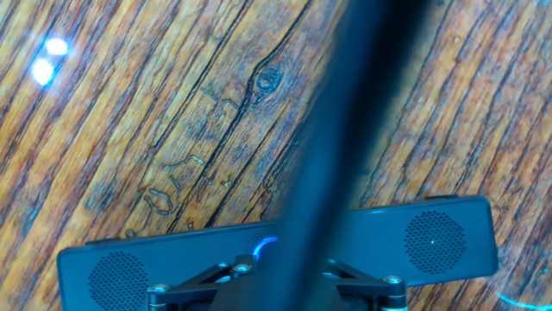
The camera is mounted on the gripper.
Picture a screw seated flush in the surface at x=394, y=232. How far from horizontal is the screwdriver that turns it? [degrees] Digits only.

87

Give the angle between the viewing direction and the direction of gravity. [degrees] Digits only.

1

